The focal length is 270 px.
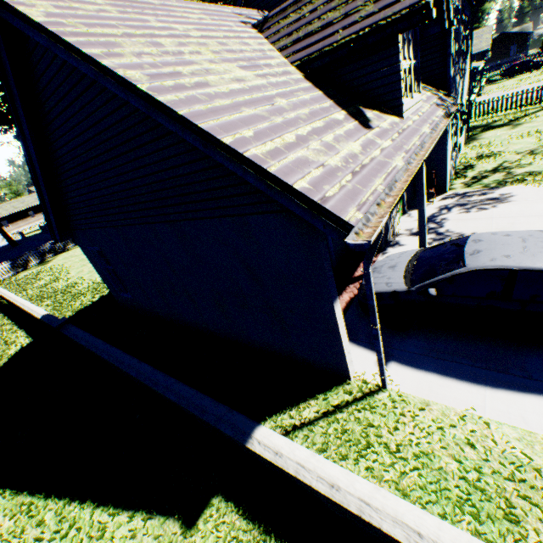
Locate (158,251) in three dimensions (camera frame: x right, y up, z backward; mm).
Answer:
(-2785, 490, -6676)

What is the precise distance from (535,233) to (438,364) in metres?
2.89

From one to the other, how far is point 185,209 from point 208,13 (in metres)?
5.73

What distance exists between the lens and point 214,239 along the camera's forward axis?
16.9ft

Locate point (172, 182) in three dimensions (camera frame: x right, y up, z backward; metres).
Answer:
(-1.79, 1.60, -4.91)

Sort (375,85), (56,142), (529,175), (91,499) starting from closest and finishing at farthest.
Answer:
(91,499)
(375,85)
(56,142)
(529,175)

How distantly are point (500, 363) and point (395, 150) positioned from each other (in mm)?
4072

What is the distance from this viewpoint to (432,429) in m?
4.14

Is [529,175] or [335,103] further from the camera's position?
[529,175]

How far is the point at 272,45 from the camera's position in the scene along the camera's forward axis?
22.1 feet

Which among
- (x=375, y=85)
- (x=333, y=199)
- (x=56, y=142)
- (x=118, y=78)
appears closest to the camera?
(x=333, y=199)

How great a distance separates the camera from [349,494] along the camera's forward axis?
3.09m

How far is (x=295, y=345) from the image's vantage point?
5629mm

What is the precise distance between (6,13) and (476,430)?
9523 millimetres

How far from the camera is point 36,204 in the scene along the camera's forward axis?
2398 inches

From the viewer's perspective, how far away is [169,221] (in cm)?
566

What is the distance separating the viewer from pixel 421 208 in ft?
24.8

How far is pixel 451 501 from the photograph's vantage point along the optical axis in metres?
3.38

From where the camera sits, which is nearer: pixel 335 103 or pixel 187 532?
pixel 187 532

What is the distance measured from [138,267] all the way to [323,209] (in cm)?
666

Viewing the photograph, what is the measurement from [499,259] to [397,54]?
4.40m

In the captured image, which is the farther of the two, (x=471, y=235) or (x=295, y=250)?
(x=471, y=235)

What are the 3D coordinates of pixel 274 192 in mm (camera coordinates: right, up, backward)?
(36, 961, -3289)
